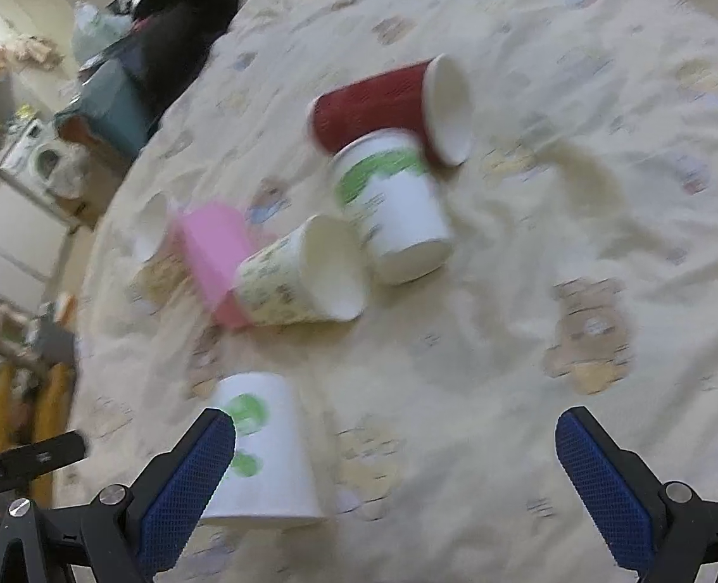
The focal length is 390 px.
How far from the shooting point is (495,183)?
0.872ft

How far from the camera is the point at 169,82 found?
646mm

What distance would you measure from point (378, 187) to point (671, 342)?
192 millimetres

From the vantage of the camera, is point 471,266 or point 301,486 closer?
point 301,486

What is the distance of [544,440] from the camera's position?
17.1 cm

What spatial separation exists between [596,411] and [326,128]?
11.00 inches

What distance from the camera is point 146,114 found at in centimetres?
60.0

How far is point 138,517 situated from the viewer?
62 millimetres

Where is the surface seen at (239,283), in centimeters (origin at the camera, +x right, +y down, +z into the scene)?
(-8.2, -0.5, 25.9)

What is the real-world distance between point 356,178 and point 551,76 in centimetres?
20.9

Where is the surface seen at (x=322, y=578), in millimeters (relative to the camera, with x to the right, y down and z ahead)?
(-25, 164, 179)

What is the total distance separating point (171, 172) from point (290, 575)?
45.2 centimetres

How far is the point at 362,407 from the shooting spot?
22.4 cm

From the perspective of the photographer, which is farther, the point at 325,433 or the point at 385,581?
the point at 325,433

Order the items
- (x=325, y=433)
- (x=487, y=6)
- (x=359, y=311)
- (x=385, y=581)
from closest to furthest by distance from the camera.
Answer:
(x=385, y=581)
(x=325, y=433)
(x=359, y=311)
(x=487, y=6)

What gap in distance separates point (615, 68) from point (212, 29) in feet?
3.541

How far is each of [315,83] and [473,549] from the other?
19.37 inches

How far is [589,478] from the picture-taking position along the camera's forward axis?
7.8 cm

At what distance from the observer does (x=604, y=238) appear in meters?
0.206

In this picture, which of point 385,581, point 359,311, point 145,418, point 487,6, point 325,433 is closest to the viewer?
point 385,581

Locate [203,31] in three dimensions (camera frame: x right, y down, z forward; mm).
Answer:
(-448, -717, 843)

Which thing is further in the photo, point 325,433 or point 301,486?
point 325,433

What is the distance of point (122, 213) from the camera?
43.0 cm
